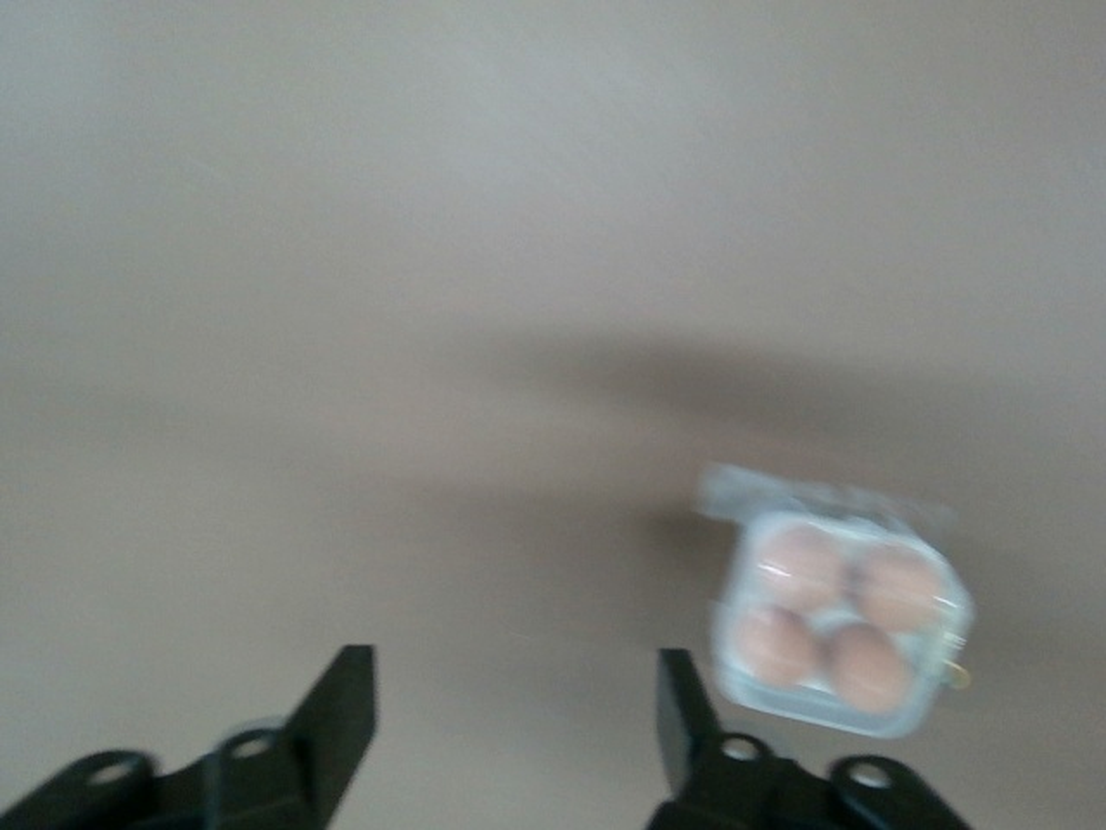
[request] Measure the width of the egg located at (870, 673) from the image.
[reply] It's about 1.4 inches across.
